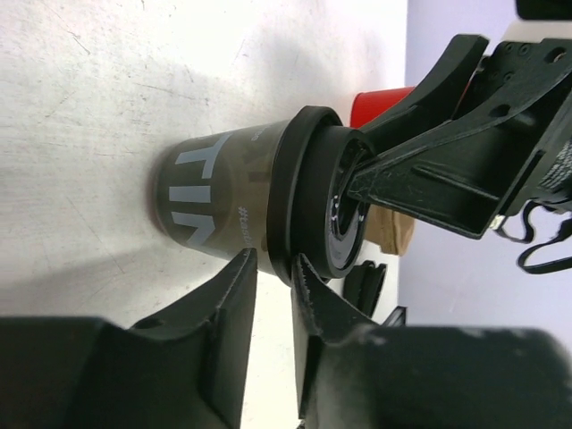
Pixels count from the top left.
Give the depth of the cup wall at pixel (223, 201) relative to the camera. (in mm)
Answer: About 162 millimeters
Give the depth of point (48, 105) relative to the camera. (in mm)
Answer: About 150 millimeters
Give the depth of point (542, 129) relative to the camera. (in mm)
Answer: About 166 millimeters
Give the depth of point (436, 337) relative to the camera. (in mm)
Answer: About 32 millimeters
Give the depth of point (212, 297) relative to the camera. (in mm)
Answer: About 93 millimeters
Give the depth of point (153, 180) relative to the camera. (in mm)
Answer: About 199 millimeters
